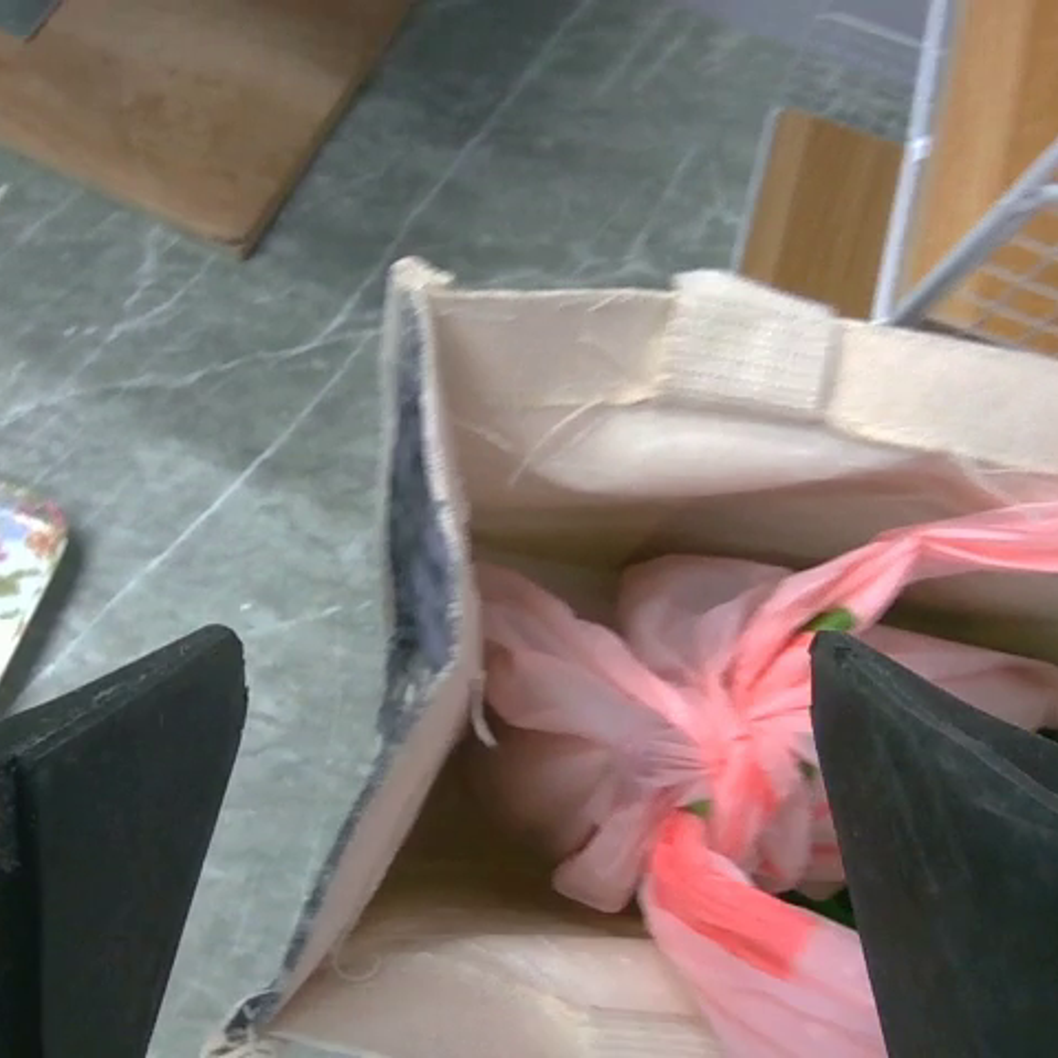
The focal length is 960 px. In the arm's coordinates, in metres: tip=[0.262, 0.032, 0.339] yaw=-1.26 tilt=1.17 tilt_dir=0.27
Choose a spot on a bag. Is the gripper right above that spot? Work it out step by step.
Bag: pixel (635, 424)
Where the gripper would land: (481, 766)
Gap right in the picture ~ 0.029 m
Gap up in the picture ~ 0.063 m
Picture right, in the arm's axes = (cos(yaw), sin(yaw)) = (cos(-1.26), sin(-1.26)) = (0.306, -0.952)
Picture up, in the arm's axes = (-sin(yaw), cos(yaw)) = (0.952, 0.306)
Move = gap right * picture right + gap up * picture up = 0.029 * (0.306, -0.952) + 0.063 * (0.952, 0.306) = (0.069, -0.008) m
New position = tip + move = (0.262, 0.032) + (0.069, -0.008) = (0.331, 0.024) m
Length of the move = sqrt(0.069**2 + (-0.008)**2) = 0.069 m
Lined up (within 0.02 m)? 0.069 >= 0.02, so no
